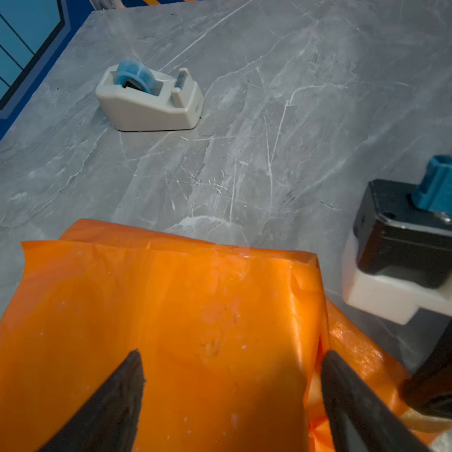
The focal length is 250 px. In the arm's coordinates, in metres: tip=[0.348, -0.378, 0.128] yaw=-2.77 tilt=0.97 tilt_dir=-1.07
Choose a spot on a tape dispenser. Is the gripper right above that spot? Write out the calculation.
Tape dispenser: pixel (150, 102)
Where the gripper would land: (244, 365)
Gap right in the picture ≈ -0.108 m
Gap up in the picture ≈ 0.248 m
Picture right, in the arm's axes = (cos(yaw), sin(yaw)) = (cos(-2.77), sin(-2.77)) = (-0.932, -0.363)
Picture up, in the arm's axes = (-sin(yaw), cos(yaw)) = (0.363, -0.932)
Move = gap right × picture right + gap up × picture up = -0.108 × (-0.932, -0.363) + 0.248 × (0.363, -0.932) = (0.191, -0.192) m
New position = tip + move = (0.348, -0.378) + (0.191, -0.192) = (0.539, -0.570) m
Distance to move = √(0.191² + (-0.192)²) = 0.271 m
Lined up (within 0.02 m)? 0.271 ≥ 0.02, so no
